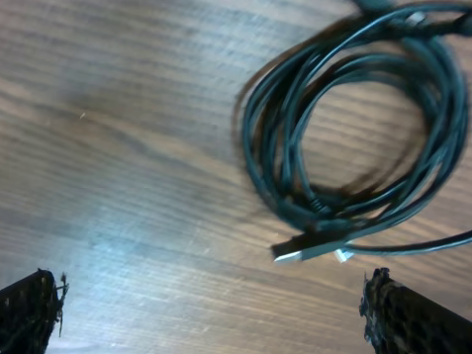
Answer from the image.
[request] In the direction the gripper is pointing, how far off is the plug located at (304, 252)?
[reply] 2.4in
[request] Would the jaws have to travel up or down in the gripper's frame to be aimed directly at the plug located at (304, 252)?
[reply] down
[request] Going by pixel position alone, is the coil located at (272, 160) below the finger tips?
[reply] no
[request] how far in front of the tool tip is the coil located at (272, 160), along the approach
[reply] 4.6in
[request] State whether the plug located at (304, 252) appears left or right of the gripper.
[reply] right
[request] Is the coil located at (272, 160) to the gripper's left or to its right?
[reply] right
